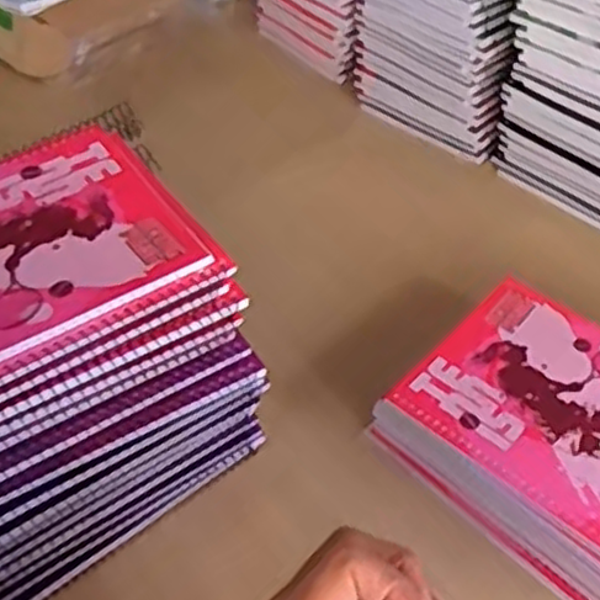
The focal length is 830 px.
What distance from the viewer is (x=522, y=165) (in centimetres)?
76.4

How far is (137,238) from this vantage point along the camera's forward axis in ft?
1.51

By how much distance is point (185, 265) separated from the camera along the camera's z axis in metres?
0.44

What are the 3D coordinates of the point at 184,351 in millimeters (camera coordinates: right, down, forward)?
(-63, 28, 462)

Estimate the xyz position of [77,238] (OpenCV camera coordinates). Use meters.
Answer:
(-0.123, -0.035, 0.462)

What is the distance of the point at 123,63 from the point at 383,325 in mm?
501

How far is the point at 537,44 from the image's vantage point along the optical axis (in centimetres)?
66.8

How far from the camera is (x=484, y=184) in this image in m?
0.77

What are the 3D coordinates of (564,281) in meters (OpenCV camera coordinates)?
(0.228, -0.016, 0.705)

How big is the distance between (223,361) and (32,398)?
106 mm

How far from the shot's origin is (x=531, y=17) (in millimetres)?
658

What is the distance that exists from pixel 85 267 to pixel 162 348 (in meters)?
0.06

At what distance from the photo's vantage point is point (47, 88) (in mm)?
929

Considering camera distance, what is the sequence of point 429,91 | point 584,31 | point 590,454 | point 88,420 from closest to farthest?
point 88,420
point 590,454
point 584,31
point 429,91

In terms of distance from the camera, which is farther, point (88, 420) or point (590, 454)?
point (590, 454)

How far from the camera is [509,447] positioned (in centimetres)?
51.4

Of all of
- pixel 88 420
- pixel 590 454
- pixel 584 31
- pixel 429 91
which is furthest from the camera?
pixel 429 91

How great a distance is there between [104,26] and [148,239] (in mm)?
570

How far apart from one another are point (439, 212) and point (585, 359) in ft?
0.81

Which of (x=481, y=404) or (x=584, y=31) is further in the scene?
(x=584, y=31)

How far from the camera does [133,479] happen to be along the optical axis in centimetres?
49.3

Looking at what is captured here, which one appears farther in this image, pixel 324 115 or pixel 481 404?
pixel 324 115

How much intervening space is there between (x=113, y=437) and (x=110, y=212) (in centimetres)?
12.5
